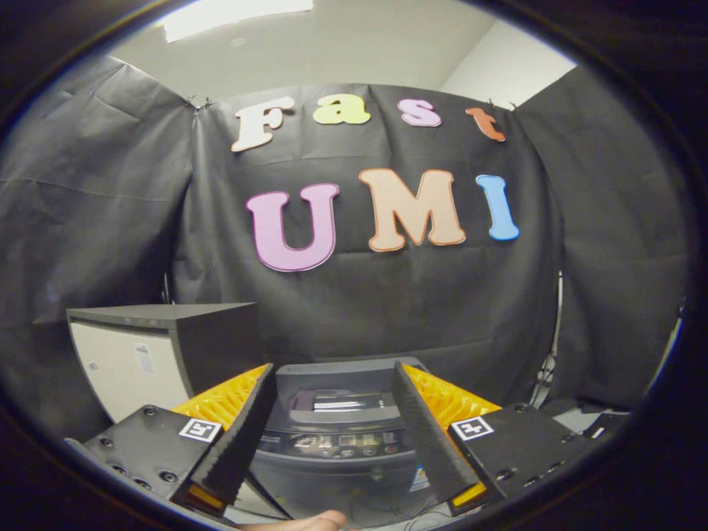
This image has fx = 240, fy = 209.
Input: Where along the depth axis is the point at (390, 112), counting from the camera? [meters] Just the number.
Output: 0.778
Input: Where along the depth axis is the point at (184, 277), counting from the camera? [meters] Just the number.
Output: 0.694
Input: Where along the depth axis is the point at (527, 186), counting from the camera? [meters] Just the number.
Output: 0.763
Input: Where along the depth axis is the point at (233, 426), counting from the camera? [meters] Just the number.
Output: 0.064
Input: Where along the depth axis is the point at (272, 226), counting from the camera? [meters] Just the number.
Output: 0.737
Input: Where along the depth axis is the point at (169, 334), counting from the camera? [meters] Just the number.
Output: 0.228
